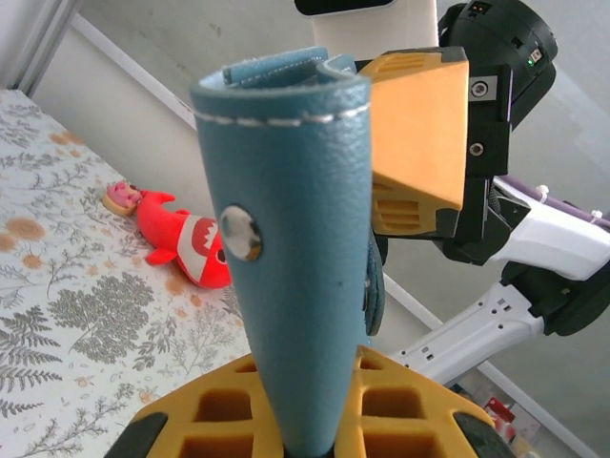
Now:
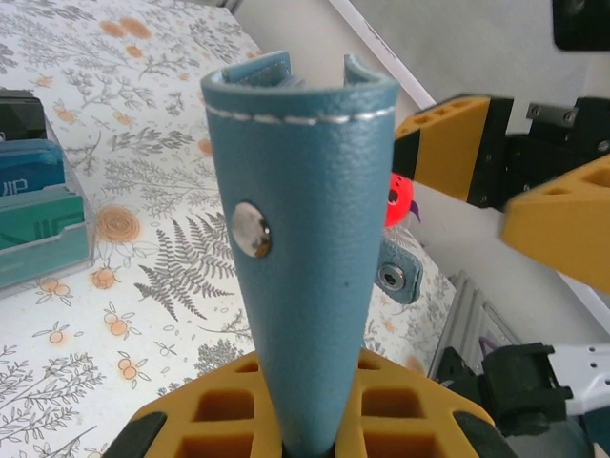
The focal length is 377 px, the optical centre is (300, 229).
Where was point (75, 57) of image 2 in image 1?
out of view
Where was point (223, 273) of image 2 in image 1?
[25, 383]
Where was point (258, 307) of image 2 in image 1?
on the gripper
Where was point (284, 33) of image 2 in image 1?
[95, 112]
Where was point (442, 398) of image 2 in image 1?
on the gripper
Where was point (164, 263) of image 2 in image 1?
out of view
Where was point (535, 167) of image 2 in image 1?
hidden
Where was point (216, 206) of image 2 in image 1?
[13, 307]
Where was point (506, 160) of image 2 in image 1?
hidden
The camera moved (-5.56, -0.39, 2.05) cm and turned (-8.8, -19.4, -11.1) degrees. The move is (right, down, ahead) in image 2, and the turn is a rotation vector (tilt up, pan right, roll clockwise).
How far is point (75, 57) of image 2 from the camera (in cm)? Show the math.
Same point in image 1: out of view, so can't triangulate
Depth ≈ 42.2 cm
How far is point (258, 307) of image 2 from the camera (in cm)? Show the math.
Same point in image 1: it moves with the camera, so can't triangulate
Depth ≈ 5.1 cm
